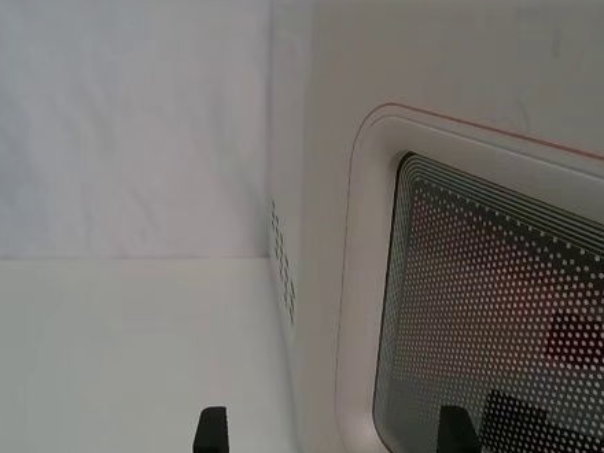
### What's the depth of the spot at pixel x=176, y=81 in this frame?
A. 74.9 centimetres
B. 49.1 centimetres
B

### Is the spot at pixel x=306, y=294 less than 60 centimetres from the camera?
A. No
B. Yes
B

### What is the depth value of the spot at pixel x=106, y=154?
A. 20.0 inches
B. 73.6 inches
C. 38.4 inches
A

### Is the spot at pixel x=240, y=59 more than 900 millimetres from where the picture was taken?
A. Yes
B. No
B

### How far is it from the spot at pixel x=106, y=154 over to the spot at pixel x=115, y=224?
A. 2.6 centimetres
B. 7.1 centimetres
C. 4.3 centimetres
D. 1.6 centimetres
B

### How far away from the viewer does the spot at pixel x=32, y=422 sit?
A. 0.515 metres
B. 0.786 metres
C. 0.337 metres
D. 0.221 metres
C

